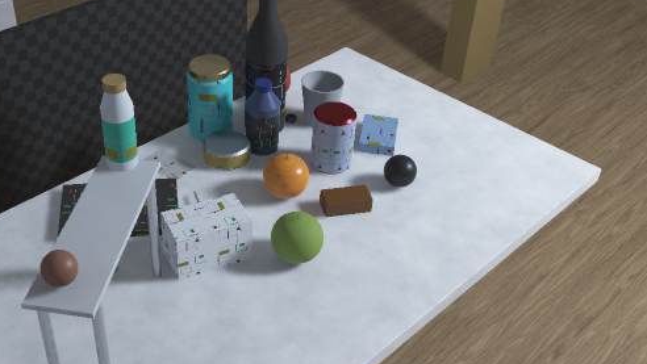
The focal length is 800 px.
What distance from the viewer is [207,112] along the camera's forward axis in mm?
1433

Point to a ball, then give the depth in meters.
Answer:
(59, 268), 0.876 meters

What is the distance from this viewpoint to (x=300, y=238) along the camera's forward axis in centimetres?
119.4

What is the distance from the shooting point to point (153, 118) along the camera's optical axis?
6.331 feet

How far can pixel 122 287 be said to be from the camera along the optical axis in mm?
1174

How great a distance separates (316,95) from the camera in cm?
148.4

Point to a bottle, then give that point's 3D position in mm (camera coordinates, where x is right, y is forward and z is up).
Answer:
[263, 118], at (-106, 1410, 111)

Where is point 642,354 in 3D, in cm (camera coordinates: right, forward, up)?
(85.0, 223.0, -46.1)

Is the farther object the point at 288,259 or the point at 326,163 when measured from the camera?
the point at 326,163

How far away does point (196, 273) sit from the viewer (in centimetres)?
120.5

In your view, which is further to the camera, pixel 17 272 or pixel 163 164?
pixel 163 164

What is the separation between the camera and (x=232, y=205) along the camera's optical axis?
3.999 feet

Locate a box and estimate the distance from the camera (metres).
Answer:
(378, 134), 1.501 metres

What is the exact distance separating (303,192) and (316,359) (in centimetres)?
36.4

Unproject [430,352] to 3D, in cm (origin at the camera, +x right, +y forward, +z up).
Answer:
(28.4, 217.4, -45.6)

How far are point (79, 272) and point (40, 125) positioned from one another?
2.799 ft

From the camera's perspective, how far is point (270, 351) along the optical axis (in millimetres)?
1100

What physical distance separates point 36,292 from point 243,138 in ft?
2.000

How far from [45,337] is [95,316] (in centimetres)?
8.4
